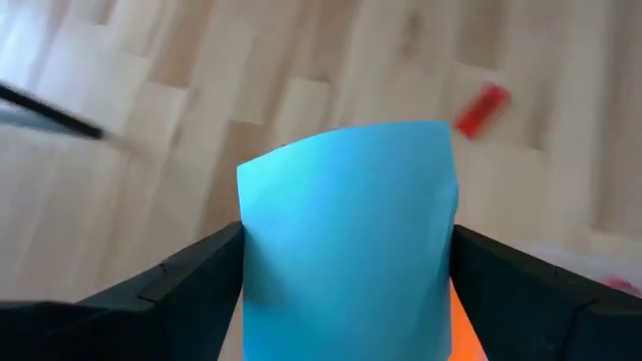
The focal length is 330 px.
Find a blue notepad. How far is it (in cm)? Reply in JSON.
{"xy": [348, 194], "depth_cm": 8.4}
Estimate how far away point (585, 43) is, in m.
0.276
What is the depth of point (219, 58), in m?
0.284
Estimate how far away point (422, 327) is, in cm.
8.9
